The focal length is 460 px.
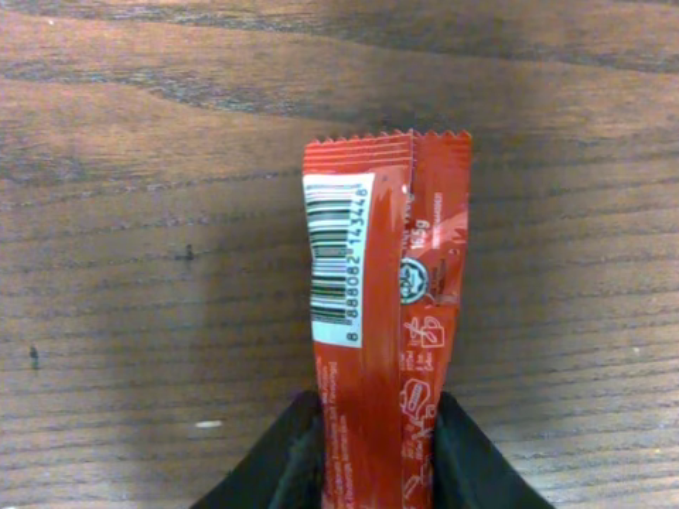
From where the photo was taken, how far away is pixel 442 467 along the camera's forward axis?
0.245 ft

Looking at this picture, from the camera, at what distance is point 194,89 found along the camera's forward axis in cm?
9.7

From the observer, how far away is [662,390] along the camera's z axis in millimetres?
96

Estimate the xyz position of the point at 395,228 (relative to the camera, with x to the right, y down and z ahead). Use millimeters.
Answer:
(10, -5, 81)

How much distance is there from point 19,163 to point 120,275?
0.03m

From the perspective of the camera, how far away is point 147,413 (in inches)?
3.89

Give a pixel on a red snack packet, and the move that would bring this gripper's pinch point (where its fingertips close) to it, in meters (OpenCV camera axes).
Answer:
(388,284), offset (0.003, -0.029, -0.014)

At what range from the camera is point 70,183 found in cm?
9.8

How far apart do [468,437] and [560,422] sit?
1.51 inches

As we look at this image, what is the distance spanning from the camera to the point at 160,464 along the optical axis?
99 mm

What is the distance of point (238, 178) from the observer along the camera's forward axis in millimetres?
98

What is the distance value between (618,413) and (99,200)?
0.12 m

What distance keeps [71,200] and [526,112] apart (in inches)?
3.84

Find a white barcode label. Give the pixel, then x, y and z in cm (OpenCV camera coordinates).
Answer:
(335, 255), at (0.0, 0.0, 8.5)

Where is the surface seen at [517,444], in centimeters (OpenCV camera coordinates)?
(3.9, 4.1, 9.7)

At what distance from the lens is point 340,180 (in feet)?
0.28
